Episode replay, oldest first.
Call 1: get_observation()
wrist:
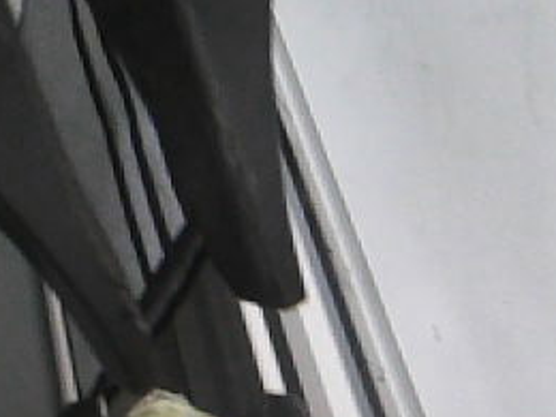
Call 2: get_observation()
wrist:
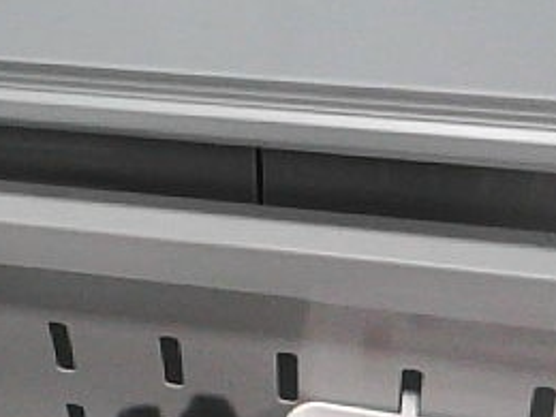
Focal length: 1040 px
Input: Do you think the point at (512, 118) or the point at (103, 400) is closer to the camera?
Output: The point at (512, 118).
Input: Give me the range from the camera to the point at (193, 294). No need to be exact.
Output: About 335 mm.
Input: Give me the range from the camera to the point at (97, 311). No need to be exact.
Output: About 348 mm.
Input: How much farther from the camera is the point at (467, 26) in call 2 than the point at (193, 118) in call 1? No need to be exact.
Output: 91 mm.
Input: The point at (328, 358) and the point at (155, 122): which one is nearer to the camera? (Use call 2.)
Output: The point at (155, 122).
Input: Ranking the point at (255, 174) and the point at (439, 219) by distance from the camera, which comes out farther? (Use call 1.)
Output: The point at (439, 219).
